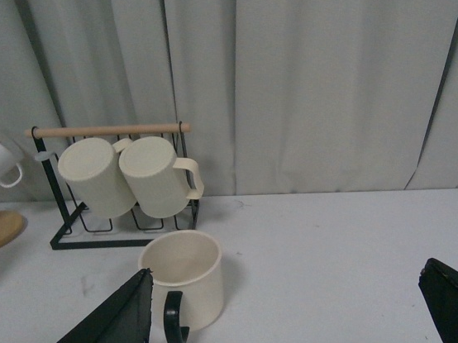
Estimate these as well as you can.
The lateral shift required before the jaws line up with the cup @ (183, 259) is 9.3 centimeters to the left.
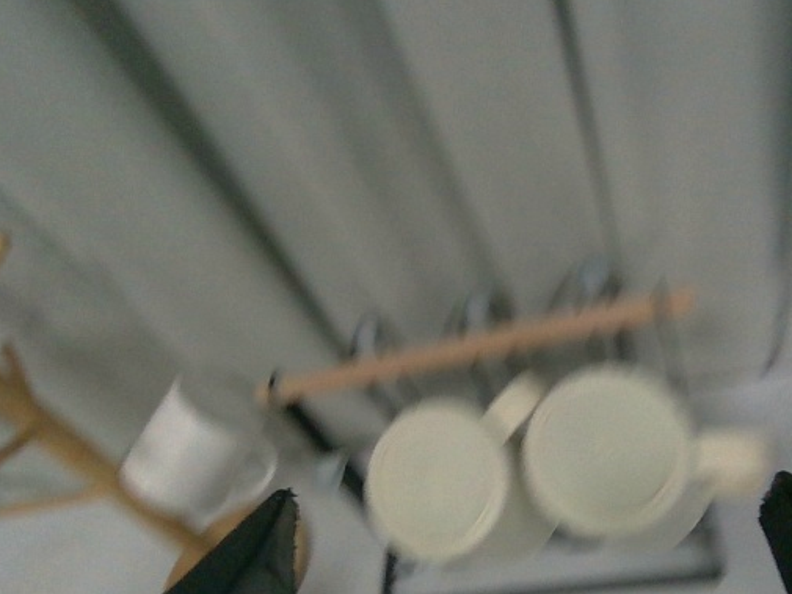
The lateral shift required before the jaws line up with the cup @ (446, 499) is 1.1 centimeters to the left.
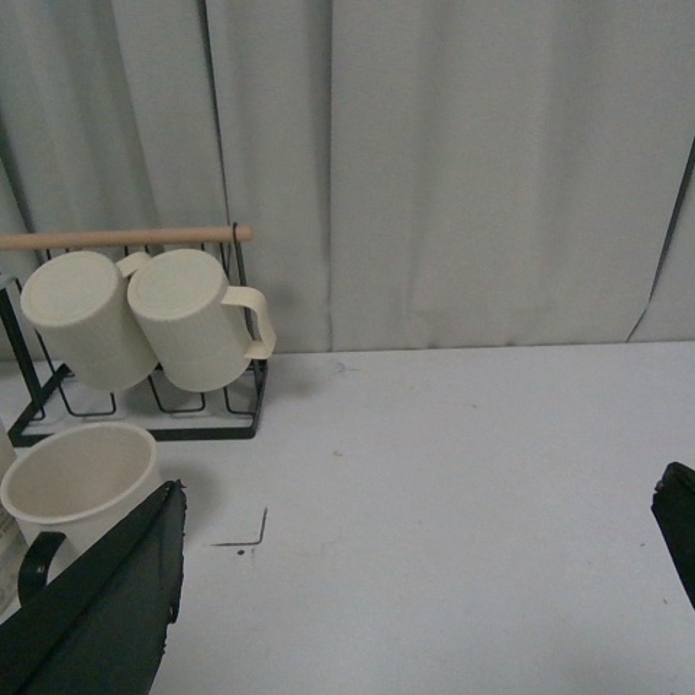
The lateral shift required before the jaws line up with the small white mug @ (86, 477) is 19.7 centimeters to the left.
